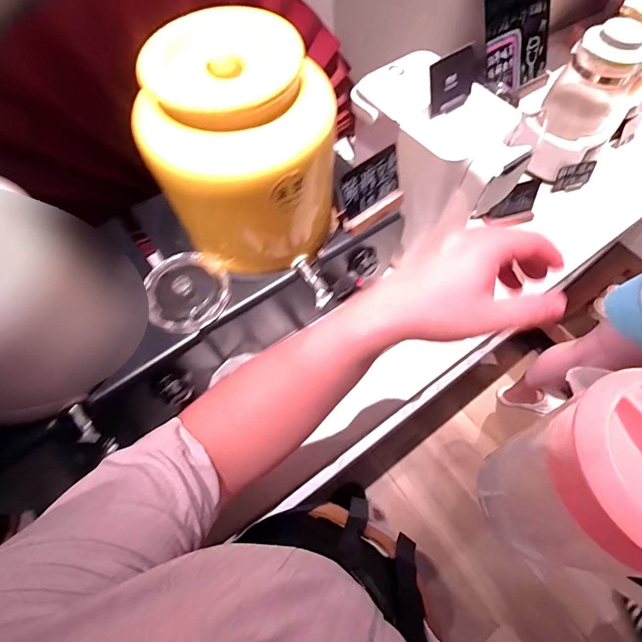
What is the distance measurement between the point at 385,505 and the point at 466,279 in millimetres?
1381

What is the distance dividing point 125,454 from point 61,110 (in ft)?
1.791

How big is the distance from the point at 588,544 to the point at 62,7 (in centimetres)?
189.4

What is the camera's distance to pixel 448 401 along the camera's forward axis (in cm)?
152.5

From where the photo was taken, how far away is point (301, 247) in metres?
0.563

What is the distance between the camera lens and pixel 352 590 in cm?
35.7

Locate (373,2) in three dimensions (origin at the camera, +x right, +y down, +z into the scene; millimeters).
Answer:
(102, -621, 720)

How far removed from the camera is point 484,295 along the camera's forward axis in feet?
0.824

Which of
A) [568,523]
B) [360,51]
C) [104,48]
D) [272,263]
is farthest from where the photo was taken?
[568,523]

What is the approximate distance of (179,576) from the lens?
0.750 ft

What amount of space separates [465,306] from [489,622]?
148.5cm

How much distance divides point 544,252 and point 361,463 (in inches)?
51.29

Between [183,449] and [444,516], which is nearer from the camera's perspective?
[183,449]

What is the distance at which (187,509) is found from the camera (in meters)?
0.268

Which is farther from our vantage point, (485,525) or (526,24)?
(485,525)

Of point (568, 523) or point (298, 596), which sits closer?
point (298, 596)

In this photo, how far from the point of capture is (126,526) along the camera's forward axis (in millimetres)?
232

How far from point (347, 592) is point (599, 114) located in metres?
0.957

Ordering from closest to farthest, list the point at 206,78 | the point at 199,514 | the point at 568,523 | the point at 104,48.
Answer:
the point at 199,514 < the point at 206,78 < the point at 104,48 < the point at 568,523

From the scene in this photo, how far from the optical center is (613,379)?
0.871 feet

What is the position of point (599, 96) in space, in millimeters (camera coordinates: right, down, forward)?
(578, -465, 765)

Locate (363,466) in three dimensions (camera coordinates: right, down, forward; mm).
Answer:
(164, 563, 1427)

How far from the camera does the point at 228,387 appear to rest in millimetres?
313
